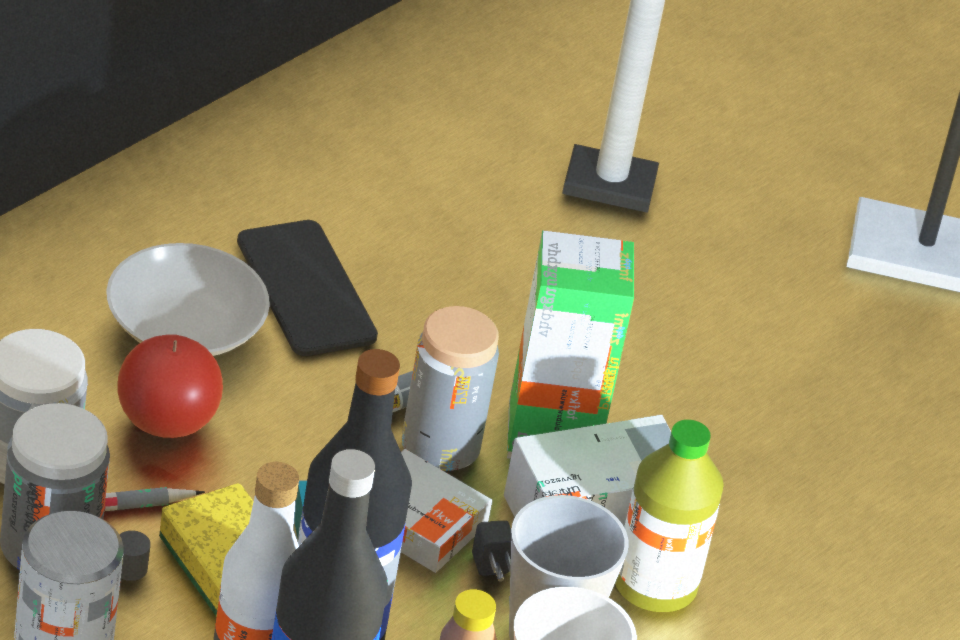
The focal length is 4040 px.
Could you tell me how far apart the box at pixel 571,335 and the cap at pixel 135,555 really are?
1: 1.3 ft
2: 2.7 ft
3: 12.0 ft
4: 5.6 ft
1
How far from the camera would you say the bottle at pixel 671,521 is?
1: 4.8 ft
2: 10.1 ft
2
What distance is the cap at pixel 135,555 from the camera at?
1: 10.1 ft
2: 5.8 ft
1
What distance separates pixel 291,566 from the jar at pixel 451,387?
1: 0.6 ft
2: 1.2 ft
2
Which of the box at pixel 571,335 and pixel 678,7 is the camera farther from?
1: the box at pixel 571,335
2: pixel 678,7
2
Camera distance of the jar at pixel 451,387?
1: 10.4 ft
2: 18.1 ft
1
